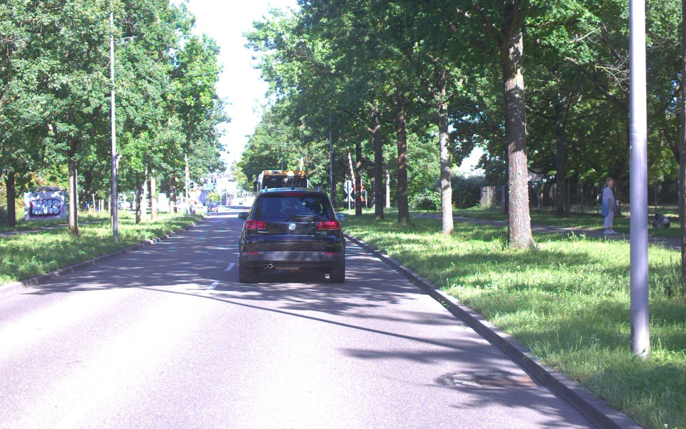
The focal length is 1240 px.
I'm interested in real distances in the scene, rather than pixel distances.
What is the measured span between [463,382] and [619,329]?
2.36m

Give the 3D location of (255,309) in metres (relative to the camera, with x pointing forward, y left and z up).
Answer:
(16.58, 1.17, -1.26)

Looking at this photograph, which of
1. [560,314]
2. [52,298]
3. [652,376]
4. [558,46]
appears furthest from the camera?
[558,46]

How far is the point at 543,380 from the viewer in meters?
10.5

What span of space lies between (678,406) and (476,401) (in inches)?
69.0

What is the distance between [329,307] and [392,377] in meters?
6.57

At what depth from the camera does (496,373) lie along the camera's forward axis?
1069 cm

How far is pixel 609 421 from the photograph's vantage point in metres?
7.97

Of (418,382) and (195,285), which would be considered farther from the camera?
(195,285)

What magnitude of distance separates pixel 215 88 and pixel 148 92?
39.9ft

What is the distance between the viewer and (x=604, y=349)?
405 inches

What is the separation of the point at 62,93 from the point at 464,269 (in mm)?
17940

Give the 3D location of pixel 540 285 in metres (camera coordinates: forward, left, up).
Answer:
(17.73, -2.84, -1.01)

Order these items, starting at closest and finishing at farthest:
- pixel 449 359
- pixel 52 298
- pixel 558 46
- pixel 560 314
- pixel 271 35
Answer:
pixel 449 359
pixel 560 314
pixel 52 298
pixel 558 46
pixel 271 35

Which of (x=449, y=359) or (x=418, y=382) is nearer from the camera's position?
(x=418, y=382)

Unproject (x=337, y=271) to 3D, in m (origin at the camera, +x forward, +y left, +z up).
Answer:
(21.04, 0.08, -0.96)

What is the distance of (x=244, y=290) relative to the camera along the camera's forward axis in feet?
65.2

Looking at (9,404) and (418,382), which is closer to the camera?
(9,404)

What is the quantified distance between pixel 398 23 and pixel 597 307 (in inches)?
863

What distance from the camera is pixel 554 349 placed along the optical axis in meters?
10.9

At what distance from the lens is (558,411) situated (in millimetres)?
8945

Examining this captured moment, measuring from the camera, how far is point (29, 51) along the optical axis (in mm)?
35010

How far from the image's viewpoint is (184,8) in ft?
176
